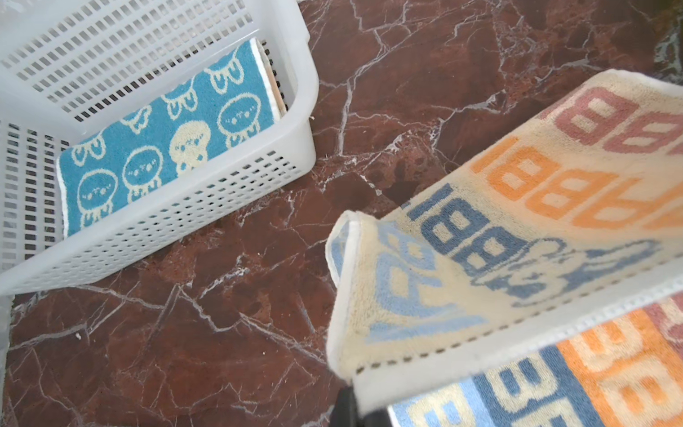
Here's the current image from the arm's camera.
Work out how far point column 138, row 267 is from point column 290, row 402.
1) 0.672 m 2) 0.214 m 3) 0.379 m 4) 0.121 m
2) 0.214 m
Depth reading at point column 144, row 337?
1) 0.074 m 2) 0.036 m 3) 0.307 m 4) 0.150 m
3) 0.307 m
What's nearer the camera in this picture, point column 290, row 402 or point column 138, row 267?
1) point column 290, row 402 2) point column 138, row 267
1) point column 290, row 402
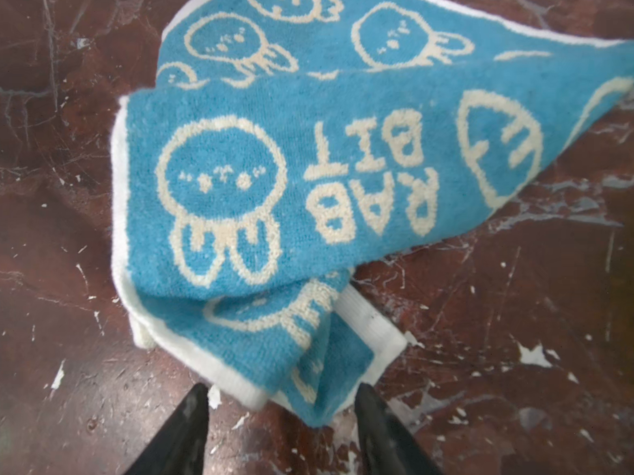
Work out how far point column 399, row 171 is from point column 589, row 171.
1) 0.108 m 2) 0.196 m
1) 0.108 m
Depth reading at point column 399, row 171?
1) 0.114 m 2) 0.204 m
1) 0.114 m
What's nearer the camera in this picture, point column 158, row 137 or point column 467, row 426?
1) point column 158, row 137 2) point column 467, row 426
1) point column 158, row 137
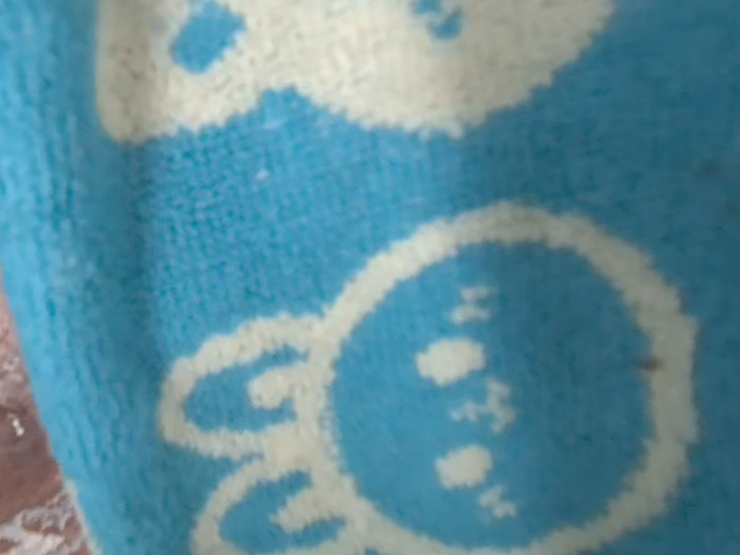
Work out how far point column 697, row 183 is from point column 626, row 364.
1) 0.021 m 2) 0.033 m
1) 0.021 m
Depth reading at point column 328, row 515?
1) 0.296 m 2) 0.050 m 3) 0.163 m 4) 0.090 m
4) 0.090 m
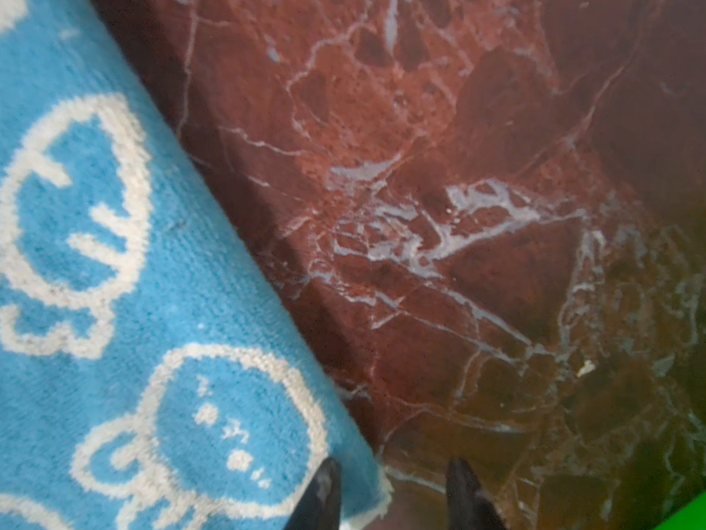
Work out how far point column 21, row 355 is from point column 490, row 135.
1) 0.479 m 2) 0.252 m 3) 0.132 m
3) 0.132 m
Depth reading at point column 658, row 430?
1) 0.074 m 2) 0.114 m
2) 0.114 m
